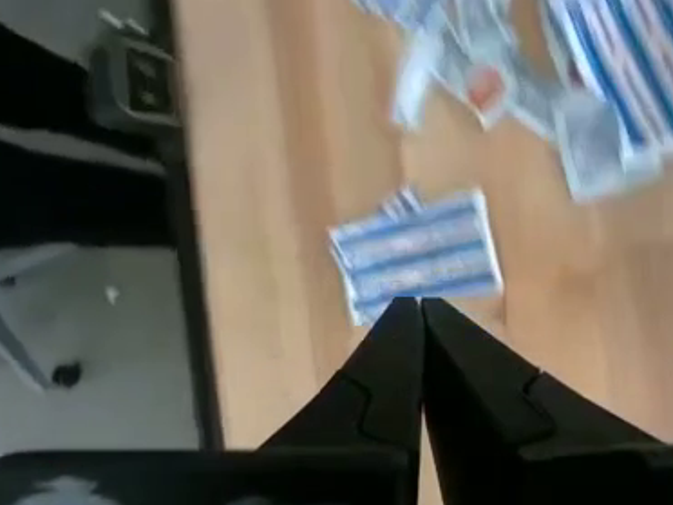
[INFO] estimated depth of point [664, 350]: 26.9 centimeters
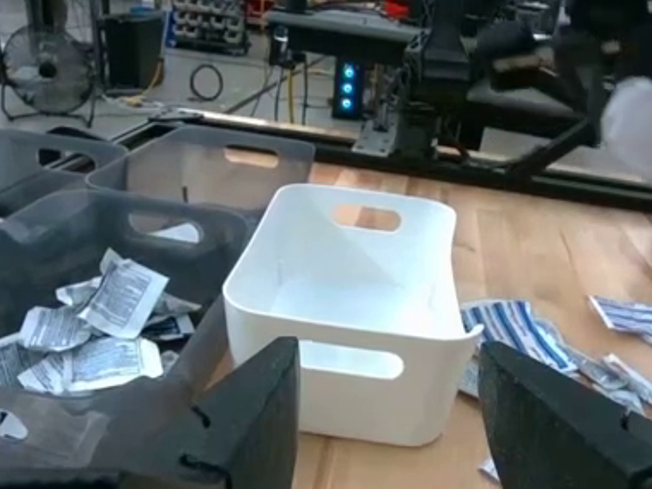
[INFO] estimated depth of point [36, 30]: 344.9 centimeters
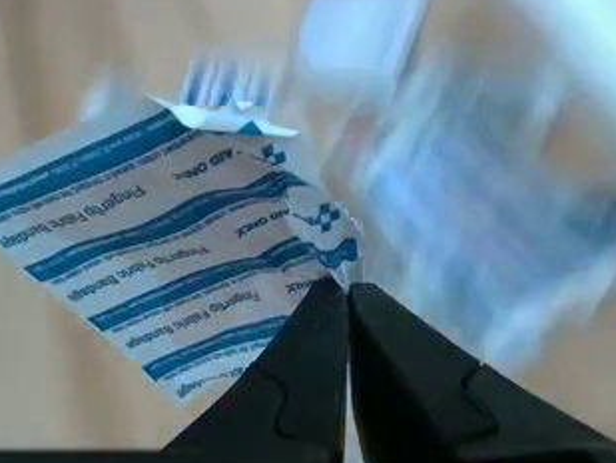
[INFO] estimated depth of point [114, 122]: 10.1 centimeters
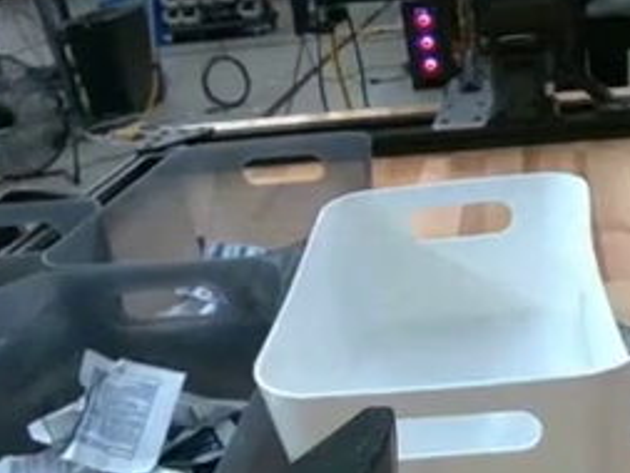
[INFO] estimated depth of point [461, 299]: 44.6 centimeters
